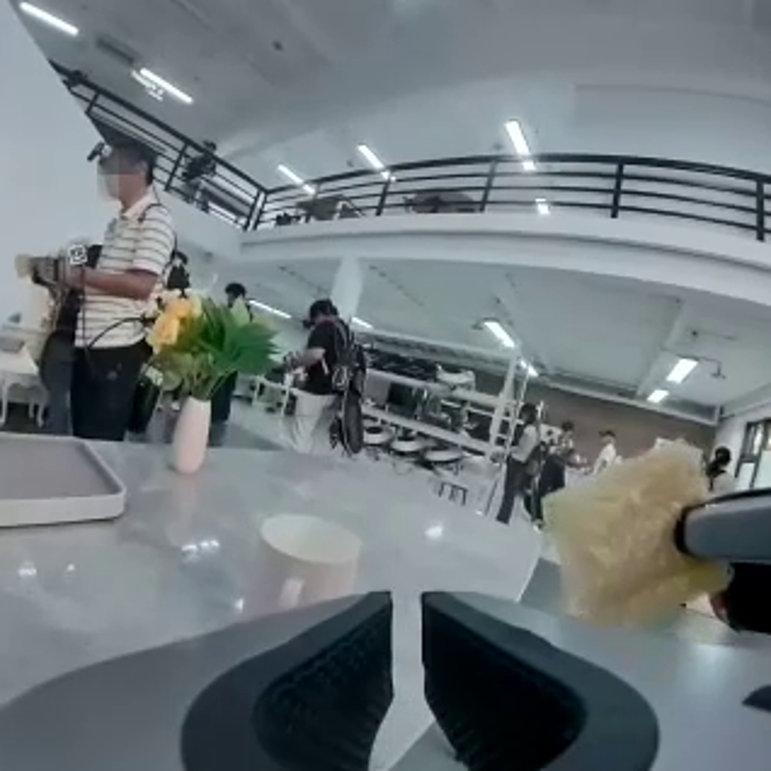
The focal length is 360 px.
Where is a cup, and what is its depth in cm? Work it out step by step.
Pixel: (311, 556)
Edge pixels: (260, 561), (354, 574)
Apparent size = sqrt((354 - 260)**2 + (574 - 561)**2) = 95 px
Physical size ~ 6.9 cm
Distance from the camera = focal length * physical size / apparent size = 360 * 6.9 / 95 = 26.1 cm
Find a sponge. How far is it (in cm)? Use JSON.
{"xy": [612, 524], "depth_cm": 15.4}
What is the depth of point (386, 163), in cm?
429.3
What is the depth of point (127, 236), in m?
1.140
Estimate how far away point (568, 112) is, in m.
2.841
